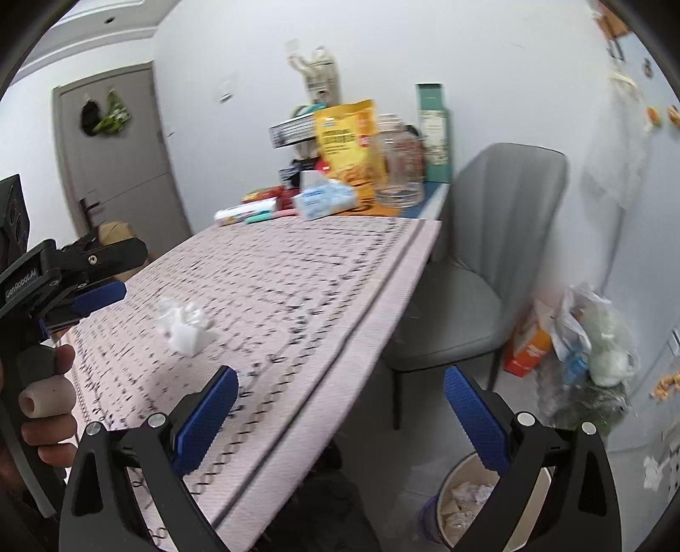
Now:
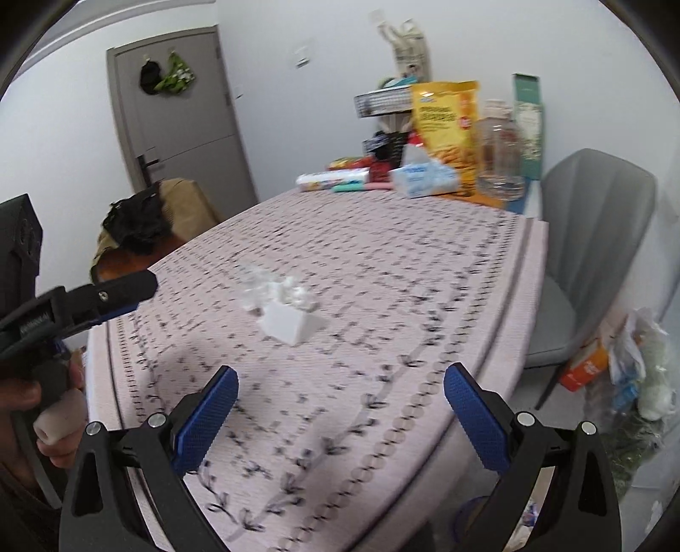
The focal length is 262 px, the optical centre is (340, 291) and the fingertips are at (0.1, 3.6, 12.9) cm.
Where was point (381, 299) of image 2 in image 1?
[261, 312]
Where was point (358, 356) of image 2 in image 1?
[237, 358]
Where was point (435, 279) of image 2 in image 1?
[310, 289]
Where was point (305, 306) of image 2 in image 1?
[201, 324]
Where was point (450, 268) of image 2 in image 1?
[326, 278]
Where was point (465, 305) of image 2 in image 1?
[331, 307]
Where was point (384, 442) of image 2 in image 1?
[249, 422]
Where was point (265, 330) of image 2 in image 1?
[173, 347]
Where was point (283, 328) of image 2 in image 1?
[184, 343]
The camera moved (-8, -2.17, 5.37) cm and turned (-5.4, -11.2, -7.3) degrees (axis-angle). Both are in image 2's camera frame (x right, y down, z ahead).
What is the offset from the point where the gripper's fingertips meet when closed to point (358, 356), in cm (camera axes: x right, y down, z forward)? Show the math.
Match in image 1: (237, 358)
Lens distortion: too large to triangulate
Estimated depth ≈ 22.3 cm
Right of the camera = (x - centre x) × depth / focal length = (358 - 340) × 22.3 / 262 = 1.5 cm
Down from the camera = (y - centre y) × depth / focal length = (356 - 291) × 22.3 / 262 = 5.5 cm
From the fingertips = (right, down, depth) - fingertips = (1.5, 5.5, 22.3) - (0.1, 3.6, 12.9) = (1.4, 1.9, 9.4) cm
If I closed now, would that point be between the fingertips? no
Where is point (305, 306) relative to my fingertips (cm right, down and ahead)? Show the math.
Match in image 1: (201, 324)
Lens distortion: too large to triangulate
Estimated depth ≈ 27.1 cm
Right of the camera = (x - centre x) × depth / focal length = (305 - 340) × 27.1 / 262 = -3.6 cm
Down from the camera = (y - centre y) × depth / focal length = (306 - 291) × 27.1 / 262 = 1.6 cm
From the fingertips = (right, down, depth) - fingertips = (-3.6, 1.6, 27.1) - (0.1, 3.6, 12.9) = (-3.7, -2.0, 14.2) cm
If I closed now, would that point be between the fingertips? no
